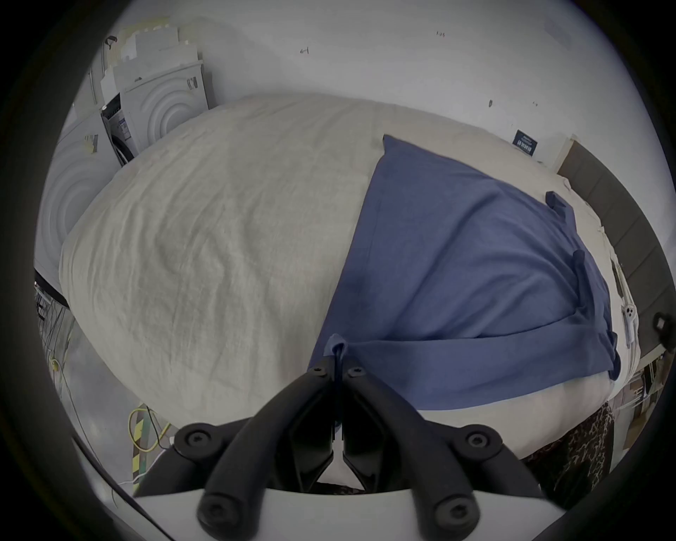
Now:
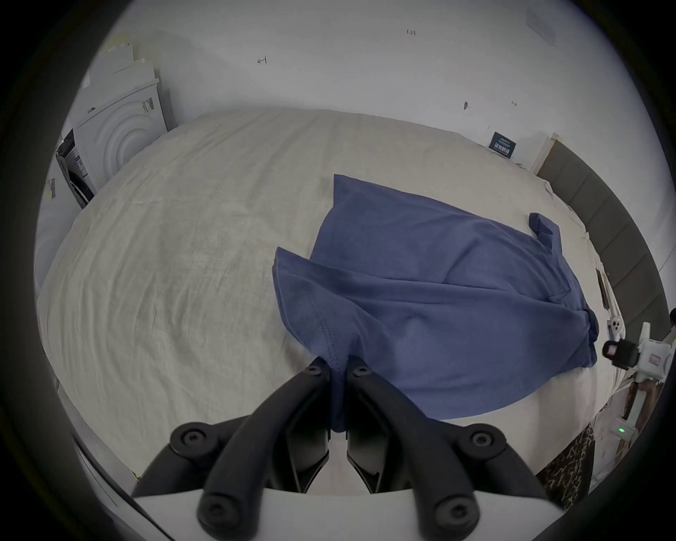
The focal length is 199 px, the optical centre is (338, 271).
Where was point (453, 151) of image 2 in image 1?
[479, 139]
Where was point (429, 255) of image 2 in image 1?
[463, 191]
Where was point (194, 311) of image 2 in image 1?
[268, 204]
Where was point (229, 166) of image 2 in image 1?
[289, 125]
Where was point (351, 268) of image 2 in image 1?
[405, 187]
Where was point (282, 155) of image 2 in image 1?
[335, 122]
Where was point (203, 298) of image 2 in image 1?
[277, 196]
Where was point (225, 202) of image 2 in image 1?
[292, 144]
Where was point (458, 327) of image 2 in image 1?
[492, 239]
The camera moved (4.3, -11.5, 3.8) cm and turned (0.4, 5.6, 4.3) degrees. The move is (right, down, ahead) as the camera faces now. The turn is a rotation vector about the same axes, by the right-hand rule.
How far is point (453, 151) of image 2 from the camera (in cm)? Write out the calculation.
Same point in image 1: (479, 139)
Lens distortion: too large to triangulate
Depth ≈ 51.6 cm
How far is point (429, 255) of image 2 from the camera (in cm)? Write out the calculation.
Same point in image 1: (463, 191)
Lens distortion: too large to triangulate
Depth ≈ 23.6 cm
